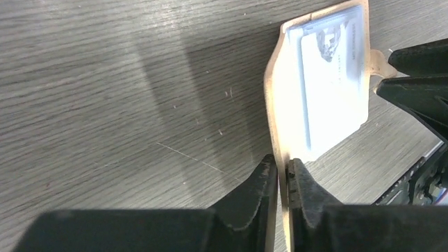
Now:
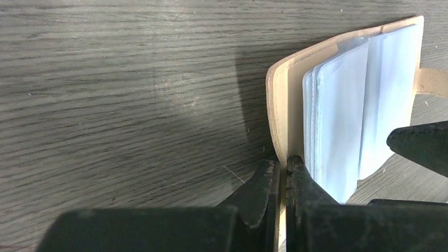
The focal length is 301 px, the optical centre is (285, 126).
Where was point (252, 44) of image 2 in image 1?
[156, 26]
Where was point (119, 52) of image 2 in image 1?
[8, 57]
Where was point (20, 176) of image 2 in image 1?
out of view
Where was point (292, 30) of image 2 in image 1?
[200, 4]
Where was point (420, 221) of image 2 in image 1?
on the gripper
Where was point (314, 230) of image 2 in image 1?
on the gripper
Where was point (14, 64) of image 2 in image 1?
out of view
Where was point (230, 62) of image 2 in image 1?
[136, 47]
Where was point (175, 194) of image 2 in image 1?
[110, 173]
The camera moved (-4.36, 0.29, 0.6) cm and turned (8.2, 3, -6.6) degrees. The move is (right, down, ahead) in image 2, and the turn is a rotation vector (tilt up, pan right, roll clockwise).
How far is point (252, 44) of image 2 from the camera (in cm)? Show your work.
In image 1: (156, 26)
Lens distortion: small
Corrected for the turn = (156, 26) rotated by (-8.2, -3, 6.6) degrees = (152, 56)
Disparity in x = 152 - 252 = -100 px
Pixels from centre = 152 - 285 = -133 px
Depth = (focal length * move right - pixels from centre * move ahead) / disparity = (301 * (-4.36) - (-133) * 0.6) / (-100) = (-1312.36 - (-79.8)) / (-100) = -1232.56 / (-100) = 12.3 cm
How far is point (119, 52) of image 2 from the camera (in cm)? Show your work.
In image 1: (8, 57)
Lens distortion: small
Corrected for the turn = (8, 57) rotated by (-8.2, -3, 6.6) degrees = (-6, 66)
Disparity in x = -6 - 119 = -125 px
Pixels from centre = -6 - 285 = -291 px
Depth = (focal length * move right - pixels from centre * move ahead) / disparity = (301 * (-4.36) - (-291) * 0.6) / (-125) = (-1312.36 - (-174.6)) / (-125) = -1137.76 / (-125) = 9.1 cm
